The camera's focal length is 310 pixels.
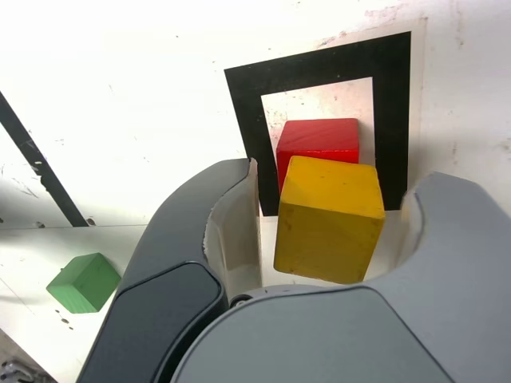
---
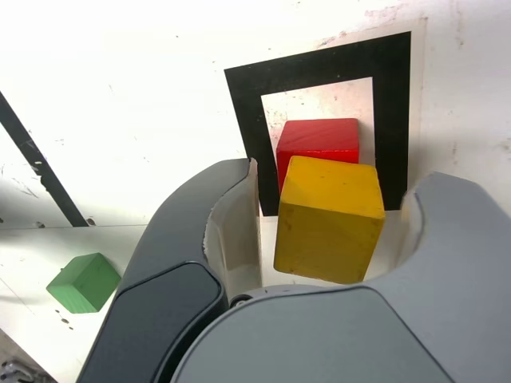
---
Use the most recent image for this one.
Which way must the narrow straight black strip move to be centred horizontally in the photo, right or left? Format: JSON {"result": "right"}
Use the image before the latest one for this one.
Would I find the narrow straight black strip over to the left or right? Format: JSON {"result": "left"}
